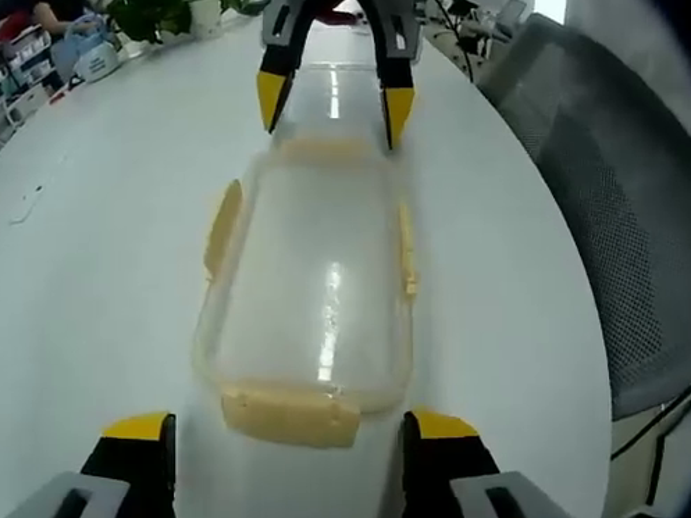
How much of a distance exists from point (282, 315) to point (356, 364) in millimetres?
46

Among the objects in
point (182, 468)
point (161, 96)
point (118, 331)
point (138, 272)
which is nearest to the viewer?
point (182, 468)

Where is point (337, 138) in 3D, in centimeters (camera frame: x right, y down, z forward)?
(-0.5, -10.4, 24.0)

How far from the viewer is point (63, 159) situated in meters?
0.25

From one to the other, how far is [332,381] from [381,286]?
59 millimetres

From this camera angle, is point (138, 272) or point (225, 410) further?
point (138, 272)

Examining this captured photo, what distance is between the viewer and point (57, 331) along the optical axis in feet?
0.43

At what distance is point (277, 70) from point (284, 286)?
15.3 centimetres

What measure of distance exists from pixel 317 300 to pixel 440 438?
0.316 feet

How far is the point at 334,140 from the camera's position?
0.779 ft

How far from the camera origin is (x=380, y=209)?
195 mm

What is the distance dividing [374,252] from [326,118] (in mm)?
158

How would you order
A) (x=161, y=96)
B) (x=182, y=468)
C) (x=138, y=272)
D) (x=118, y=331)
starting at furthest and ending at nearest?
(x=161, y=96), (x=138, y=272), (x=118, y=331), (x=182, y=468)

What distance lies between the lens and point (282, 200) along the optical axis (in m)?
0.20

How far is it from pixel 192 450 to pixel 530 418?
183 millimetres

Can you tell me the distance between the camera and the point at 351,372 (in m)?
0.14

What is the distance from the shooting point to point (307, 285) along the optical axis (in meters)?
0.16

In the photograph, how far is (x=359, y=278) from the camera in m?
0.17

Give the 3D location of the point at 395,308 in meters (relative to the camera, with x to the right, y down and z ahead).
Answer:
(0.027, 0.027, 0.157)

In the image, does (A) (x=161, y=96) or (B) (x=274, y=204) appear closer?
(B) (x=274, y=204)

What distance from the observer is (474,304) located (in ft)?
0.53

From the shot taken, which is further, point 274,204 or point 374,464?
point 274,204

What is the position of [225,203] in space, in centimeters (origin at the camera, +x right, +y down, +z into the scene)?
(-6.4, -3.1, 15.0)
